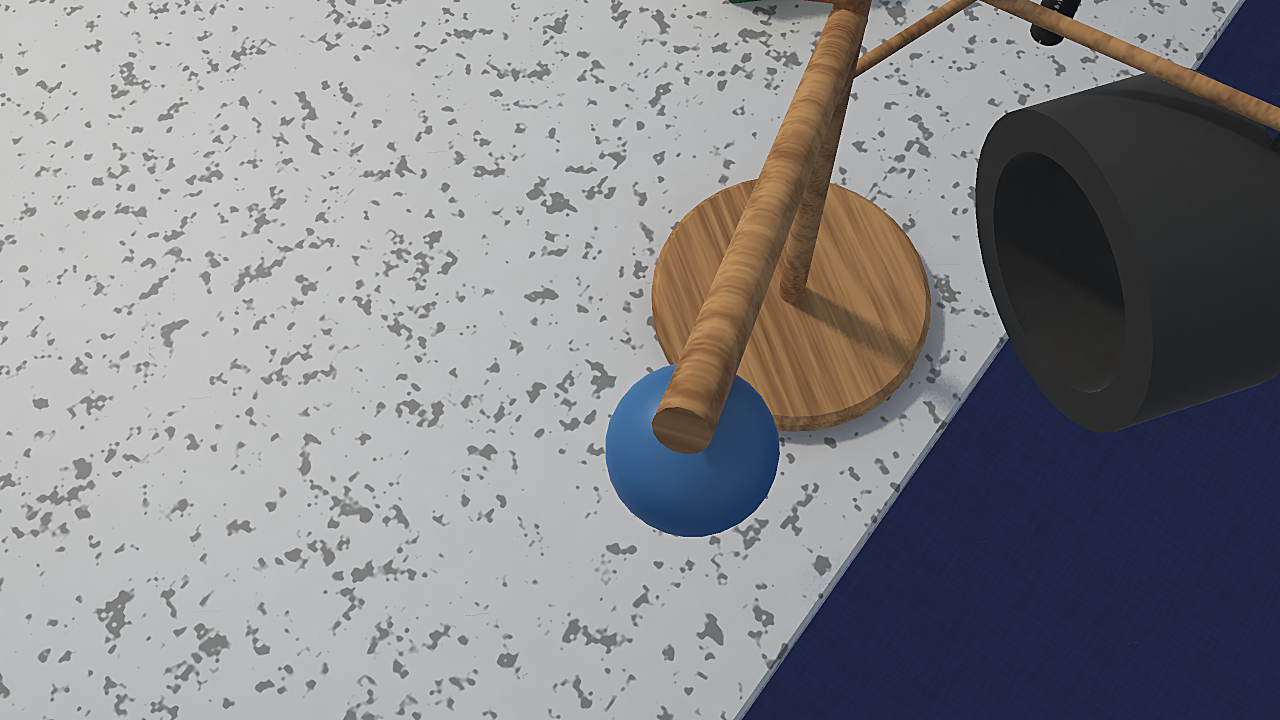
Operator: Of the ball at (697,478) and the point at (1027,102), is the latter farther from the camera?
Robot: yes
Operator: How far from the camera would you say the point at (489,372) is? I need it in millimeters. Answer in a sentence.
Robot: Judging by eye, the point at (489,372) is 583 mm from the camera.
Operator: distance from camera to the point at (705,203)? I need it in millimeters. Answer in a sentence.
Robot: The distance from the camera to the point at (705,203) is 602 mm.
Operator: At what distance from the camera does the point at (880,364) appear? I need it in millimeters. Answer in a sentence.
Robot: The camera is separated from the point at (880,364) by 566 mm.
